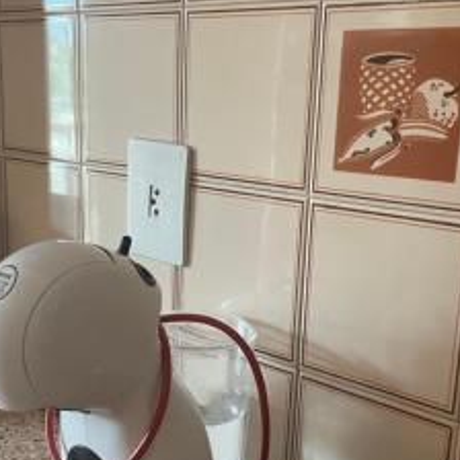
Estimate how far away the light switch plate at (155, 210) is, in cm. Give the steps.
Opposite edges: (159, 140), (155, 262)
Real size ≈ 13.2 cm
Size in the image = √((159 - 155)² + (262 - 140)²) = 122 px
Focal length ≈ 810 px
Distance from the camera = focal length × real size / size in the image = 810 × 13.2 / 122 = 87.6 cm
